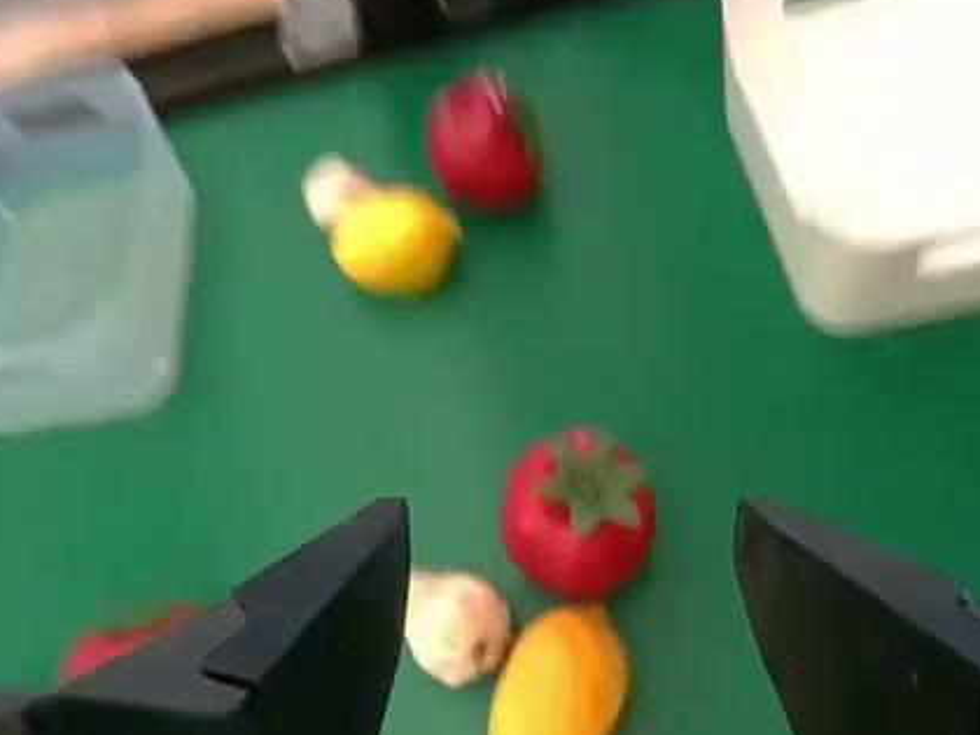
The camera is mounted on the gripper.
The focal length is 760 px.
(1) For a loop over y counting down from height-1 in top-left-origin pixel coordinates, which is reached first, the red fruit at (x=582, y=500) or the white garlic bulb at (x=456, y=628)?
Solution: the white garlic bulb
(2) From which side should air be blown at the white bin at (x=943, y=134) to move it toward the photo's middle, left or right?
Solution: right
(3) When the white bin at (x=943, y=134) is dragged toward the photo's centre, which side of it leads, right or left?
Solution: left
